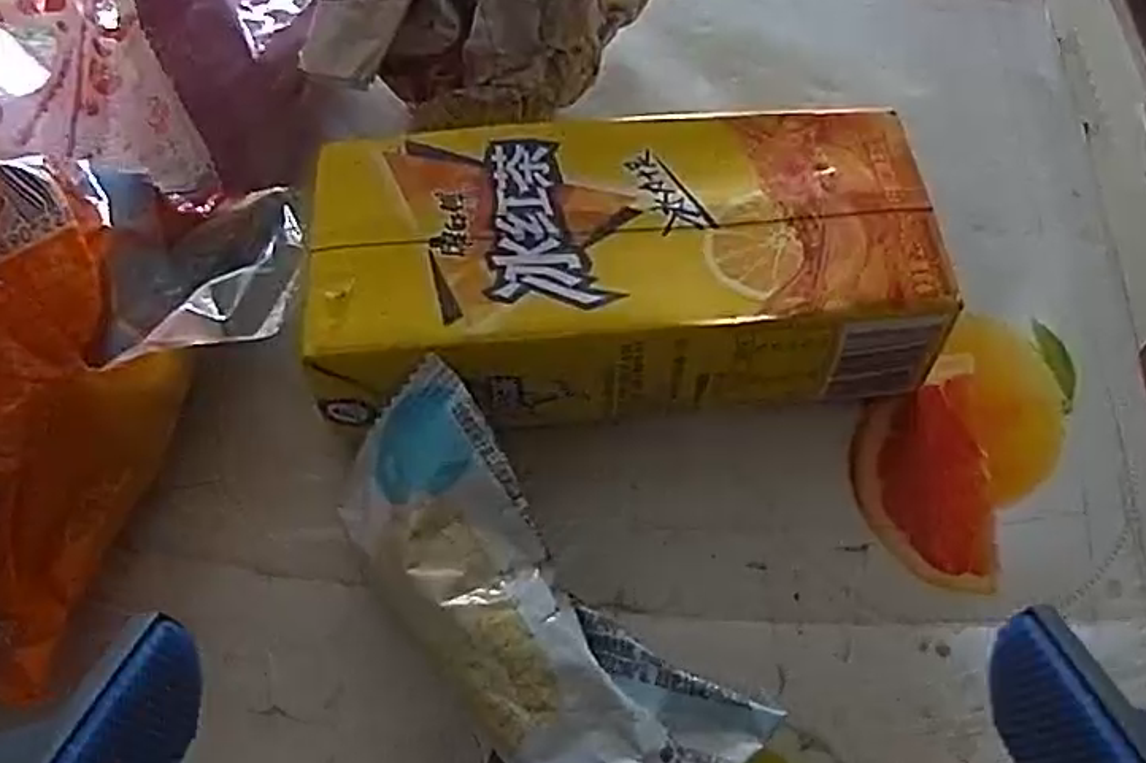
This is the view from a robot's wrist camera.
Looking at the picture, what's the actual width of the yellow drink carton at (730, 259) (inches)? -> 2.4 inches
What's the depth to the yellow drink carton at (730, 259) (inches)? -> 7.4 inches
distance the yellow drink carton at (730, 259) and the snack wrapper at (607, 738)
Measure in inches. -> 3.7 inches
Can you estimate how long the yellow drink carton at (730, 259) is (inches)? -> 5.0 inches
